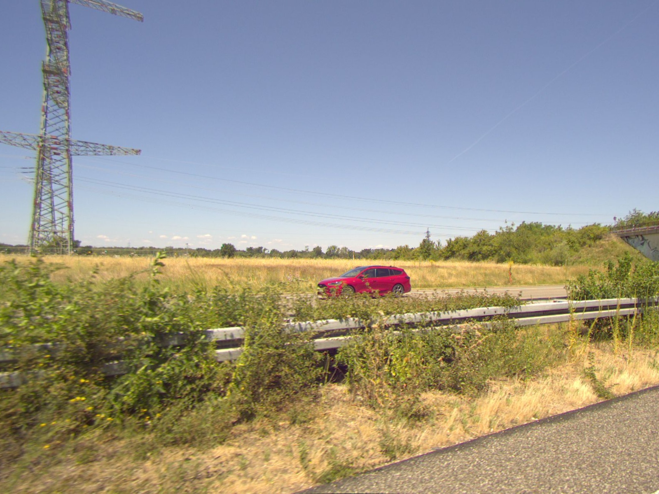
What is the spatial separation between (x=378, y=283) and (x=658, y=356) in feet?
43.4

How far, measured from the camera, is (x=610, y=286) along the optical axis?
6.88 meters

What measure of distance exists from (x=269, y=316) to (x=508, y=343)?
305cm

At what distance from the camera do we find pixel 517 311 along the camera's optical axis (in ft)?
19.3

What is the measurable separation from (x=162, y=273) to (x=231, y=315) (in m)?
20.7

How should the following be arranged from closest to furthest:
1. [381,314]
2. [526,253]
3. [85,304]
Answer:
1. [85,304]
2. [381,314]
3. [526,253]

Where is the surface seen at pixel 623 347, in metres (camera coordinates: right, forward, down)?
(4.70, 6.18, 1.55)

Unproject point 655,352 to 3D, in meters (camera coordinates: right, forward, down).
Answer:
(5.13, 6.07, 1.59)

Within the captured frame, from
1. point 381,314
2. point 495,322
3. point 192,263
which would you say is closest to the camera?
point 381,314

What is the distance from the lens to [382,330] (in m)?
4.53

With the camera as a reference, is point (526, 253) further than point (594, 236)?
Yes

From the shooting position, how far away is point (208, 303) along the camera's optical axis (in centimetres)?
397

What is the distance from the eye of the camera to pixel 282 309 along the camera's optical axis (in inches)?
154

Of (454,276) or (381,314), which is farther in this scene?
(454,276)

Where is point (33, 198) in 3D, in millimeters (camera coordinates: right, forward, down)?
(-55691, 80370, -8743)

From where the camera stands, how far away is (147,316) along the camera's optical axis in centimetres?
338

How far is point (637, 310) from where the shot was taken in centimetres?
687

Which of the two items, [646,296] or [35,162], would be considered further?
[35,162]

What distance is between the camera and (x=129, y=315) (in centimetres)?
362

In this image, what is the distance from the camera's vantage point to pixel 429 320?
5.04 m

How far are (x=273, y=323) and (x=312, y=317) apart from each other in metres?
0.46

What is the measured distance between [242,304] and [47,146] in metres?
96.2

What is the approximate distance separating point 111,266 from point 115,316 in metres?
23.6
